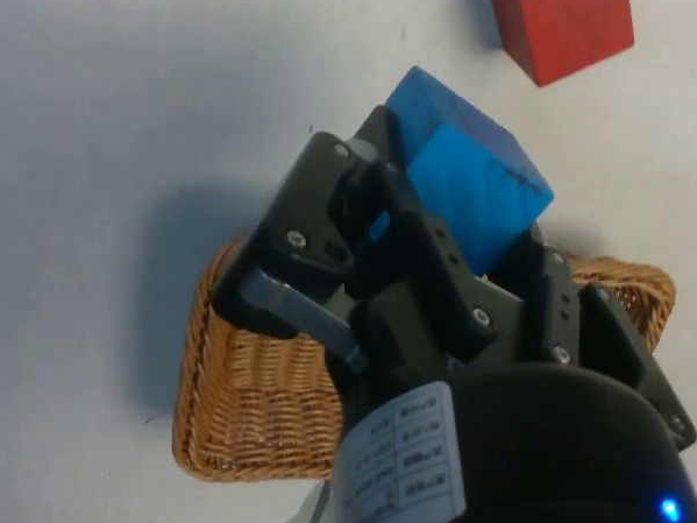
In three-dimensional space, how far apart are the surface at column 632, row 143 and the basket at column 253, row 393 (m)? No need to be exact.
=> 0.29 metres
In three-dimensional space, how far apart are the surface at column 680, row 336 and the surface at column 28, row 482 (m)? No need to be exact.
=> 0.50 metres
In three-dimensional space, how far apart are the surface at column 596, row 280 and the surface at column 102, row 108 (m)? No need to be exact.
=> 0.29 metres
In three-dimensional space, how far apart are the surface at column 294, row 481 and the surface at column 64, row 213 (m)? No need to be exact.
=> 0.30 metres
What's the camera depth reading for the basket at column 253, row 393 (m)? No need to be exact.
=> 0.49 metres
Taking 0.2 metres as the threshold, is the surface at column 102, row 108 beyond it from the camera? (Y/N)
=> Y
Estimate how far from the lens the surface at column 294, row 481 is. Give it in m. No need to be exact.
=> 0.57 metres
